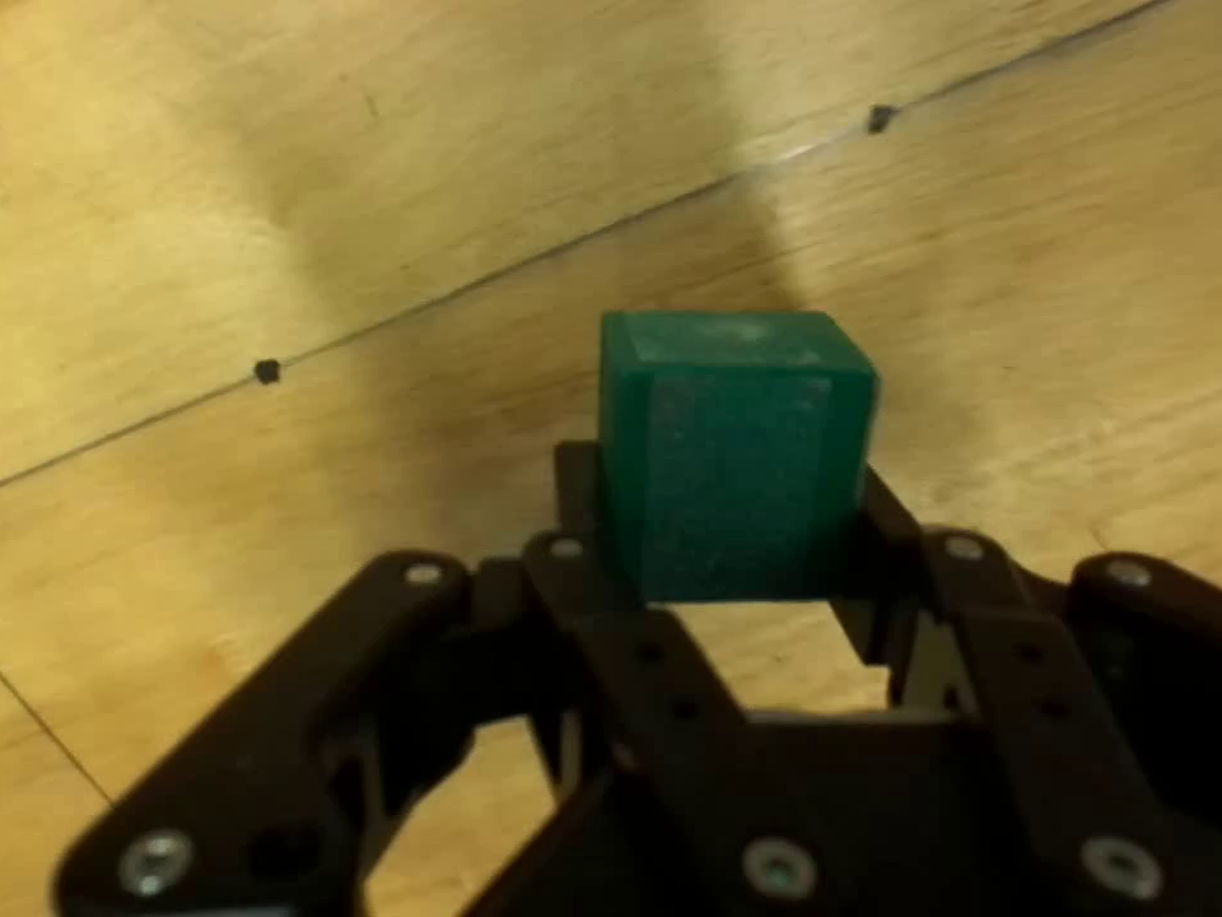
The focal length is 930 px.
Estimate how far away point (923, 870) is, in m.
0.079
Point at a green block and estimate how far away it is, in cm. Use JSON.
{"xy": [744, 473], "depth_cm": 13.9}
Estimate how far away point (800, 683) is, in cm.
23.4
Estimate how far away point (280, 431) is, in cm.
20.9
